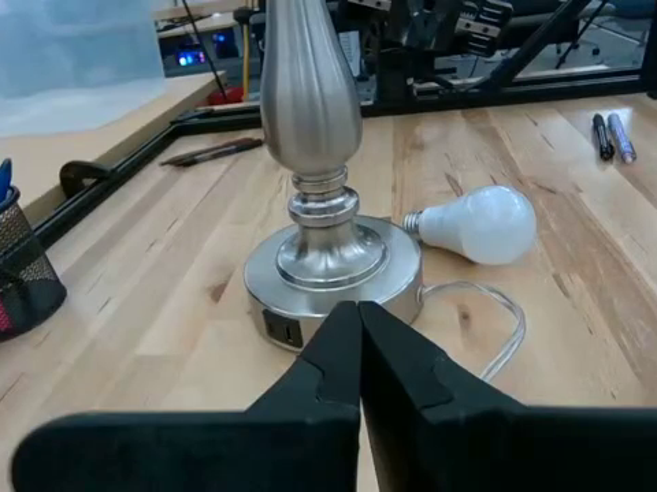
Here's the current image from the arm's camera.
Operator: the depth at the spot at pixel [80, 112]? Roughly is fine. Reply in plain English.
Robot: Around 82 cm.
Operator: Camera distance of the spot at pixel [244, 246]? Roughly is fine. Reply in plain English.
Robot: Maybe 41 cm.
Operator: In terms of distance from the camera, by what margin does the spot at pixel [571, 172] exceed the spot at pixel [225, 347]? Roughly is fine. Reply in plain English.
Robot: My estimate is 15 cm.
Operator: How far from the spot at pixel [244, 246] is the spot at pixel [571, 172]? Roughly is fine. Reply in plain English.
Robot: My estimate is 34 cm.
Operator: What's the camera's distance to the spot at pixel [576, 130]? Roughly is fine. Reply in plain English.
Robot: Looks like 55 cm.
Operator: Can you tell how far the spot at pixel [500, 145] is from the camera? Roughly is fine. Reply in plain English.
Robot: About 54 cm from the camera.
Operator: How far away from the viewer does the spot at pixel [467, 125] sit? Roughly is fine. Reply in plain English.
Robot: Roughly 61 cm from the viewpoint.
